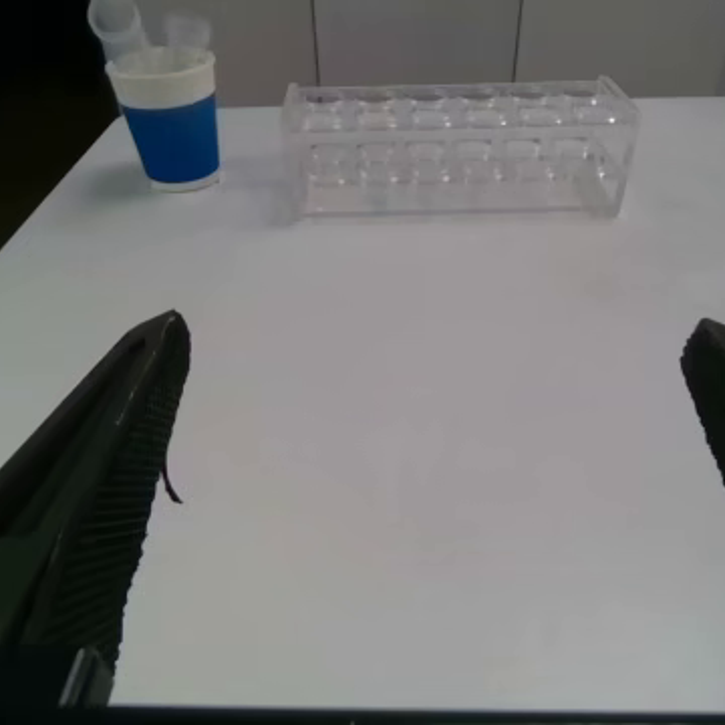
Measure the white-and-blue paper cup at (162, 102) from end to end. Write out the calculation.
Real span ≈ 10.3 cm
Edges: (160, 46), (166, 189)
Span in pixels = √((166 − 160)² + (189 − 46)²) = 143 px
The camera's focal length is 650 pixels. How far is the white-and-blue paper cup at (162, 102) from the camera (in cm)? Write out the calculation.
Depth = focal length × real span / span in pixels = 650 × 10.3 / 143 = 46.8 cm
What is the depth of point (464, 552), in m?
0.26
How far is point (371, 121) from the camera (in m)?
0.44
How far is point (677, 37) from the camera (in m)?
1.10
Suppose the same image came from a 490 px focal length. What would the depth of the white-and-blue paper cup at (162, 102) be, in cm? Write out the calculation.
Depth = focal length × real span / span in pixels = 490 × 10.3 / 143 = 35.3 cm
